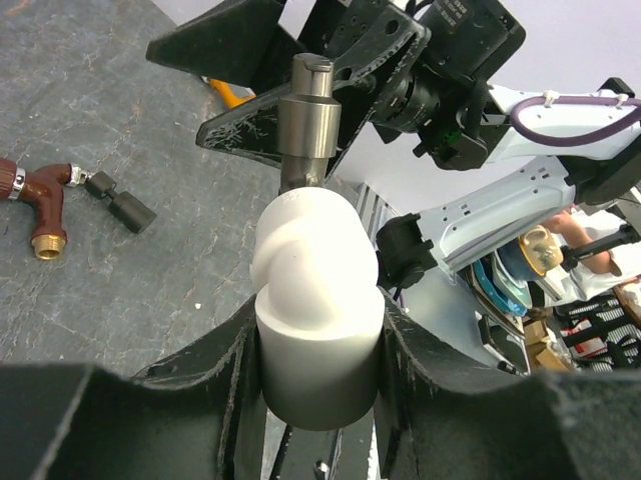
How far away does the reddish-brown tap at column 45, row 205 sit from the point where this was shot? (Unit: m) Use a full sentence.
The reddish-brown tap at column 45, row 205 lies at roughly 0.350 meters from the camera.
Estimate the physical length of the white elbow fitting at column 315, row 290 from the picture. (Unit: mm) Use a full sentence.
From one end to the other, the white elbow fitting at column 315, row 290 is roughly 71 millimeters.
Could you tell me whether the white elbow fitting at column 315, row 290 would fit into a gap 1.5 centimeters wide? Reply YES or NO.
NO
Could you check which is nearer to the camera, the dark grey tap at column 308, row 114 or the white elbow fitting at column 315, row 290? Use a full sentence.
When the dark grey tap at column 308, row 114 and the white elbow fitting at column 315, row 290 are compared by distance to the camera, the closer is the white elbow fitting.
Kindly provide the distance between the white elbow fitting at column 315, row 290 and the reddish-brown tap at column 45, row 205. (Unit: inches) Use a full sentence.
From the white elbow fitting at column 315, row 290 to the reddish-brown tap at column 45, row 205 it is 14.2 inches.
